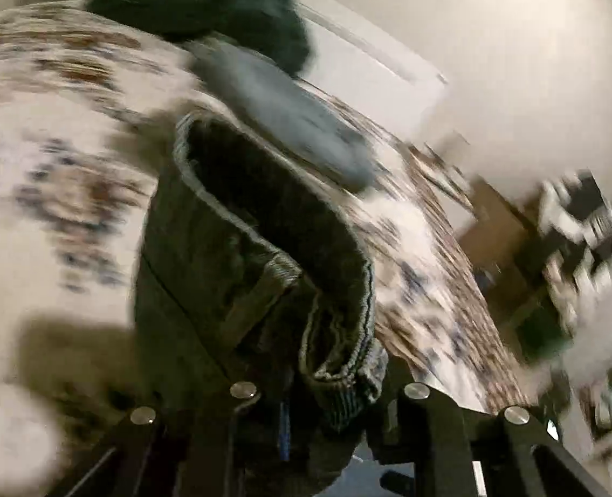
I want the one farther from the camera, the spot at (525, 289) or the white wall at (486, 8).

The spot at (525, 289) is further away.

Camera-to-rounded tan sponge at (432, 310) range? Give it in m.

There isn't a rounded tan sponge in this view.

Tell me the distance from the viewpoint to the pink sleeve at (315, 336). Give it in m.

I don't see any pink sleeve in this image.

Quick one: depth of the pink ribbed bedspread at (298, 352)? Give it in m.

I can't answer that: there isn't a pink ribbed bedspread in the photo.

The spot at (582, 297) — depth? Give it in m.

Depth: 1.36 m.

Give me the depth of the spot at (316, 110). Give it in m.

Estimated at 0.57 m.

